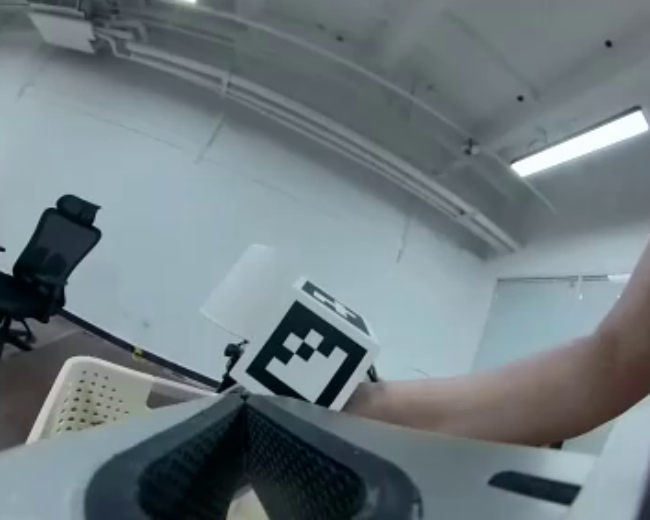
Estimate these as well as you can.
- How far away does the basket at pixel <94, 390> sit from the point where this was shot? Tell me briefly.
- Approximately 0.19 meters.
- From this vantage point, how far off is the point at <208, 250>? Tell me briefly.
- Estimated at 2.51 meters.
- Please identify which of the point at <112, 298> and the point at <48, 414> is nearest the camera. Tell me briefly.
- It looks like the point at <48, 414> is nearer.
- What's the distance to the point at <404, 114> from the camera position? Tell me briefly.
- 2.95 meters from the camera.
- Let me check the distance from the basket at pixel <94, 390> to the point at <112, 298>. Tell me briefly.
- Approximately 2.63 meters.
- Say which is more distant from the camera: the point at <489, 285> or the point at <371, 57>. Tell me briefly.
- The point at <489, 285>, by depth.
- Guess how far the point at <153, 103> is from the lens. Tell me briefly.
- Somewhere near 2.39 meters.
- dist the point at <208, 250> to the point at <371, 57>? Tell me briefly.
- They're about 2.71 meters apart.
